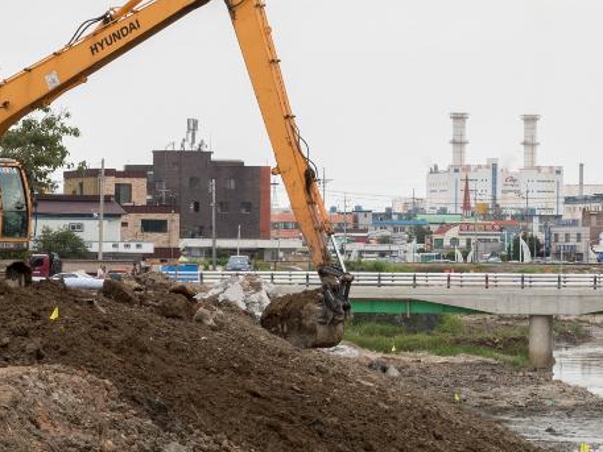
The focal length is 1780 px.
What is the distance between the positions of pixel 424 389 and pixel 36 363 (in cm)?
3225

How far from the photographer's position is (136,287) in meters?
43.2

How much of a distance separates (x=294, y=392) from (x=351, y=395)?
3.14m

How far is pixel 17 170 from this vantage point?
37.6 metres

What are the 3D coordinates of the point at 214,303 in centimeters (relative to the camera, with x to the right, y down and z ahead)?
(-243, 218, 4999)

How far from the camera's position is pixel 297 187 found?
35.6 meters

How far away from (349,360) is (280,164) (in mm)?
26670

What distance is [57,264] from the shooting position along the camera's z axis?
175 ft

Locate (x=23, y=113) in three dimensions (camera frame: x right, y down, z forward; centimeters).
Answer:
(-564, -227, 3616)

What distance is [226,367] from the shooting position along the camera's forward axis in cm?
3290

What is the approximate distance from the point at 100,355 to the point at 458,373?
45.2 metres

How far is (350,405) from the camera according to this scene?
33.1 metres

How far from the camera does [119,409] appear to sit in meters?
26.6

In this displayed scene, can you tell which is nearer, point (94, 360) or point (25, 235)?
point (94, 360)

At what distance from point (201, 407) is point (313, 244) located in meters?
8.37

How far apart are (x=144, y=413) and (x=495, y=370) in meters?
51.2

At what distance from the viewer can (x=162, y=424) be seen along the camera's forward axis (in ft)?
87.7

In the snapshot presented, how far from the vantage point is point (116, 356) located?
30950 mm

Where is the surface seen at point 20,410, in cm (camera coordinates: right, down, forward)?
(-366, 240, 2333)
